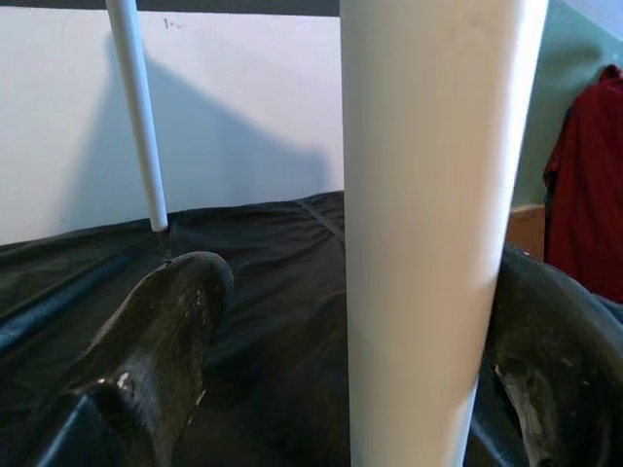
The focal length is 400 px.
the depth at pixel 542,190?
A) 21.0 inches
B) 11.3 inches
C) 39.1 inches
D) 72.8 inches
C) 39.1 inches
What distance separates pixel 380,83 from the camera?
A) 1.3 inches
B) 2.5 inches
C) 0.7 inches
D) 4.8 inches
B) 2.5 inches
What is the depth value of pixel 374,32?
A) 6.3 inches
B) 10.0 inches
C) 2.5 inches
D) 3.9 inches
C) 2.5 inches
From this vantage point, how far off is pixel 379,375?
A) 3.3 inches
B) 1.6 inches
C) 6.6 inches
A) 3.3 inches
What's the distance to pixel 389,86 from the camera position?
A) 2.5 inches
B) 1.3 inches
A) 2.5 inches
